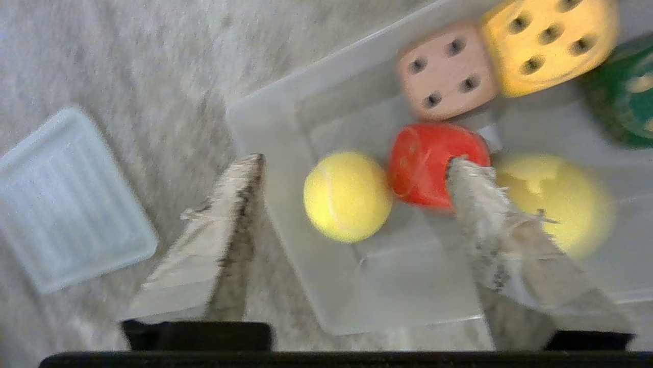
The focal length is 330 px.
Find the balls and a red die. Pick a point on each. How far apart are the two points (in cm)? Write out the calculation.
Balls: pixel (347, 196), depth ≈ 22.6 cm
Red die: pixel (428, 158), depth ≈ 20.9 cm
Gap in the image plane ≈ 5.7 cm
Depth gap = 22.6 - 20.9 = 1.7 cm
Distance = sqrt(gap in the image plane^2 + depth gap^2) = sqrt(5.7^2 + 1.7^2) = 5.9 cm
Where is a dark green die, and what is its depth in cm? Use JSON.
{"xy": [628, 97], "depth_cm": 16.5}
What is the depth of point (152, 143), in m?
0.358
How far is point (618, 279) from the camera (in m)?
0.236
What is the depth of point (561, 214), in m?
0.182
